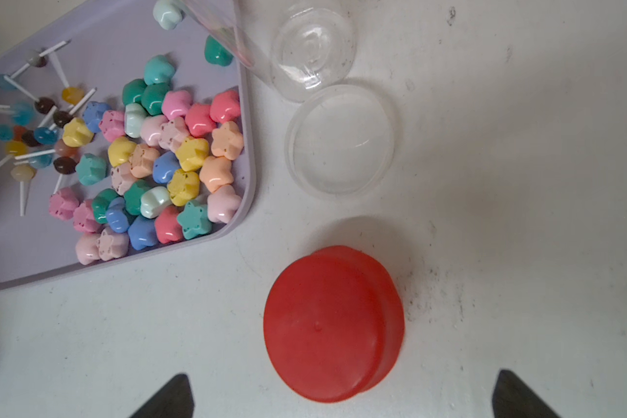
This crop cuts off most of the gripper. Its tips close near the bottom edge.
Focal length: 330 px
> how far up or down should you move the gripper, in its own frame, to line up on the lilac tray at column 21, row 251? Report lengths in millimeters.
down 74
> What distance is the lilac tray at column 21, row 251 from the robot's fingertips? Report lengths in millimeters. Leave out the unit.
338
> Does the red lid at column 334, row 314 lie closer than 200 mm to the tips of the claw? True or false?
True
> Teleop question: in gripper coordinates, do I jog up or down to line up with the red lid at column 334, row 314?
down
